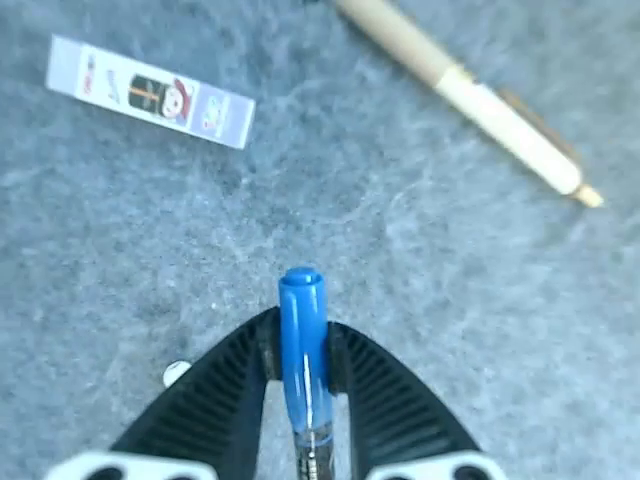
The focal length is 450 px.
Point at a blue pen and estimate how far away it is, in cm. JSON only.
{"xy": [303, 295], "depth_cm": 11.6}
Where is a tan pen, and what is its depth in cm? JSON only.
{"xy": [405, 42], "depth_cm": 15.1}
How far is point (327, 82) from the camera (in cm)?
15.7
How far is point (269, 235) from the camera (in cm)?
16.5
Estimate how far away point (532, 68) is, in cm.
16.5
